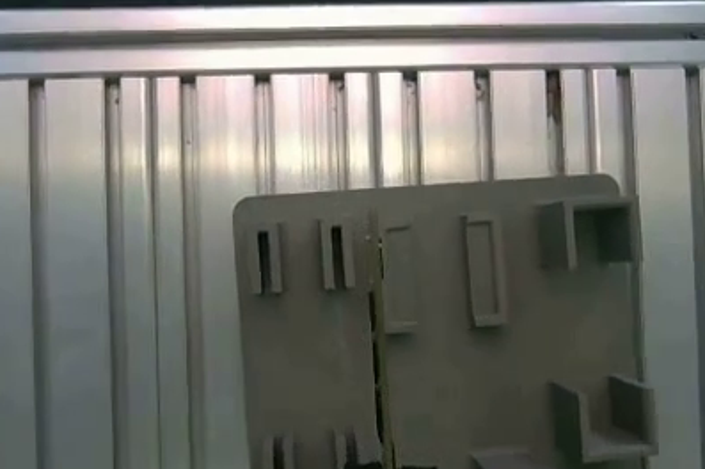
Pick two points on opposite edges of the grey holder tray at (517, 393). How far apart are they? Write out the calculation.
True size ≈ 20.6 cm
Edge pixels: (248, 390), (636, 365)
Apparent size = √((636 - 248)² + (390 - 365)²) = 389 px
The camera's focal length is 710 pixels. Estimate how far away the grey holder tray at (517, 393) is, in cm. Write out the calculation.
Depth = focal length · true size / apparent size = 710 · 20.6 / 389 = 37.6 cm
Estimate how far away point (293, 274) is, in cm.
36.6
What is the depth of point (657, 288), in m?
0.38
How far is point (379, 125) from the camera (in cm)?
38.0
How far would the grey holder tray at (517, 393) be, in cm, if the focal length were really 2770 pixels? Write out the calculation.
Depth = focal length · true size / apparent size = 2770 · 20.6 / 389 = 146.7 cm
